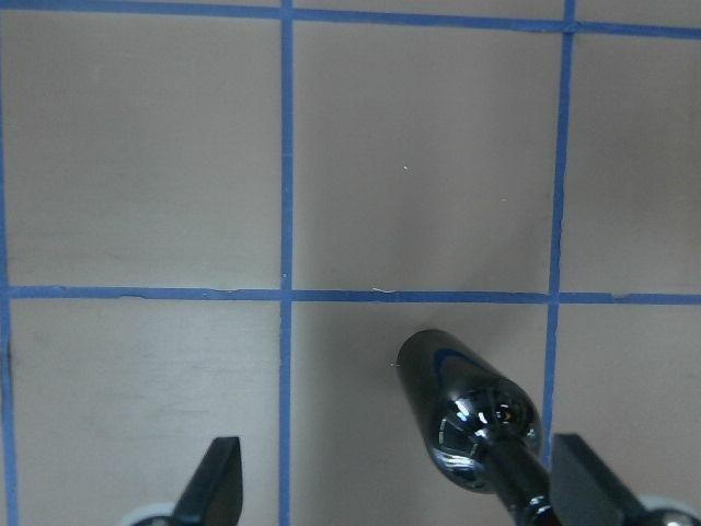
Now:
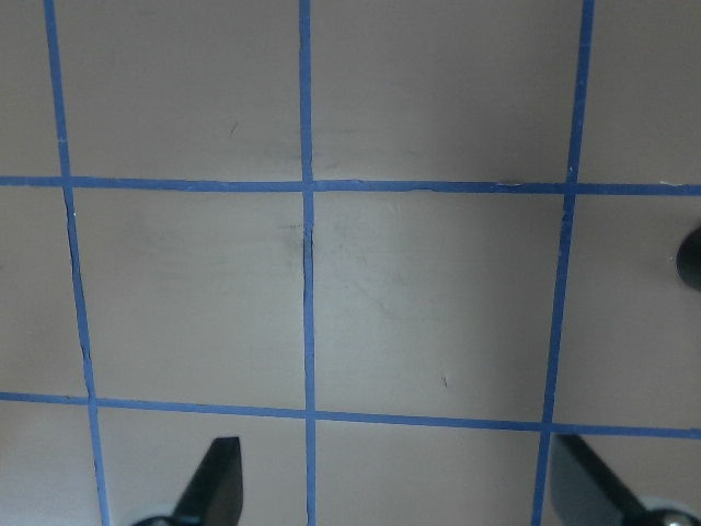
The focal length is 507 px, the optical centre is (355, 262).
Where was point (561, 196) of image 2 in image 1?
[277, 303]
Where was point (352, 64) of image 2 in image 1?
[49, 166]
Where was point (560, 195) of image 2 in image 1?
[276, 302]
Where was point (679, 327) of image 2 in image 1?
[409, 435]
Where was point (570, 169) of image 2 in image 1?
[284, 276]
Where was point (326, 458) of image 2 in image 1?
out of view
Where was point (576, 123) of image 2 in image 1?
[286, 230]
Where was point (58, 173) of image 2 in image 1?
out of view
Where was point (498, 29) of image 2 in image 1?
[201, 137]
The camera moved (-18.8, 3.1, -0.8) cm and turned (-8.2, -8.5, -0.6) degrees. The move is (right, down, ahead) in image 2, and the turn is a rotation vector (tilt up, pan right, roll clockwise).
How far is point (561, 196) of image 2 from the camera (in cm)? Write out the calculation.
Match in image 1: (277, 303)
Lens distortion: small
Corrected for the turn = (277, 303) rotated by (8.2, 8.5, 0.6) degrees = (353, 230)
Disparity in x = 353 - 561 = -208 px
Pixels from centre = 353 - 355 = -2 px
Depth = (focal length * move right - pixels from centre * move ahead) / disparity = (507 * (-18.8) - (-2) * (-0.8)) / (-208) = (-9531.6 - 1.6) / (-208) = -9533.2 / (-208) = 45.8 cm
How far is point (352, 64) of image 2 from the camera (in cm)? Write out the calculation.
Match in image 1: (49, 166)
Lens distortion: small
Corrected for the turn = (49, 166) rotated by (8.2, 8.5, 0.6) degrees = (136, 96)
Disparity in x = 136 - 352 = -216 px
Pixels from centre = 136 - 355 = -219 px
Depth = (focal length * move right - pixels from centre * move ahead) / disparity = (507 * (-18.8) - (-219) * (-0.8)) / (-216) = (-9531.6 - 175.2) / (-216) = -9706.8 / (-216) = 44.9 cm
